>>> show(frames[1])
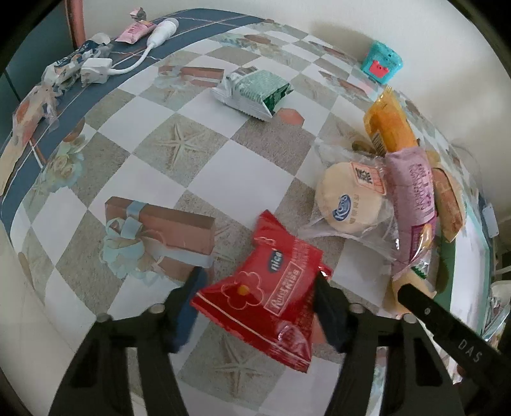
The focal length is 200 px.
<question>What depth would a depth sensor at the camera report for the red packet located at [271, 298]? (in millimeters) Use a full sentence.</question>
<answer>The scene depth at the red packet located at [271, 298] is 86 mm.</answer>
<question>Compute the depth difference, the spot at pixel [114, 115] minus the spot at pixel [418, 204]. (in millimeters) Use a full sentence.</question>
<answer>Relative to the spot at pixel [418, 204], the spot at pixel [114, 115] is further back by 45 mm.</answer>
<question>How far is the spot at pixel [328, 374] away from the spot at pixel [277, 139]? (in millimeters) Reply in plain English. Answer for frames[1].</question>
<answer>Straight-line distance, the spot at pixel [328, 374] to the spot at pixel [277, 139]: 214 mm.</answer>
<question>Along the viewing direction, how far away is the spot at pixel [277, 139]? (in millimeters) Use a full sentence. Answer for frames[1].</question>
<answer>The camera sees the spot at pixel [277, 139] at a depth of 174 mm.</answer>
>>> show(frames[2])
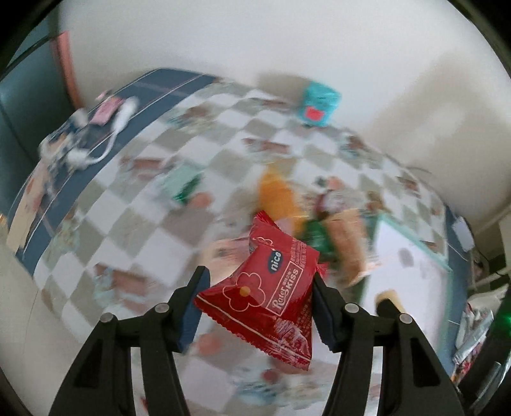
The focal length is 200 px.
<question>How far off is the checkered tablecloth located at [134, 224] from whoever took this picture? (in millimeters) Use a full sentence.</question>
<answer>The checkered tablecloth located at [134, 224] has a depth from the camera of 254 mm.</answer>
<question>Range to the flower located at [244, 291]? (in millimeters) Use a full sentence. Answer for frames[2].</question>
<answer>From the lens, the flower located at [244, 291] is about 86 mm away.</answer>
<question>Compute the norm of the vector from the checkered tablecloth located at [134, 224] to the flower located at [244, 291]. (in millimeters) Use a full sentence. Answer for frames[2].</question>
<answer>The distance from the checkered tablecloth located at [134, 224] to the flower located at [244, 291] is 243 mm.</answer>
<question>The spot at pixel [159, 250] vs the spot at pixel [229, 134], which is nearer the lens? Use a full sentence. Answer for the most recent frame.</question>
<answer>Comparing the spot at pixel [159, 250] and the spot at pixel [229, 134], the smaller distance from the camera belongs to the spot at pixel [159, 250].</answer>
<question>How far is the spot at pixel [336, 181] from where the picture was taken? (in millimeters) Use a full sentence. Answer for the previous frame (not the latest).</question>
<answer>The z-distance from the camera to the spot at pixel [336, 181] is 132 mm.</answer>
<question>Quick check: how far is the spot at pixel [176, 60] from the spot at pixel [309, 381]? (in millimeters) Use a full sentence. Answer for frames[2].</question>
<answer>Going straight from the spot at pixel [176, 60] to the spot at pixel [309, 381] covers 882 mm.</answer>
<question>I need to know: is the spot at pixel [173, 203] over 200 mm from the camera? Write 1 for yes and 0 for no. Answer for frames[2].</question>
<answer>1</answer>
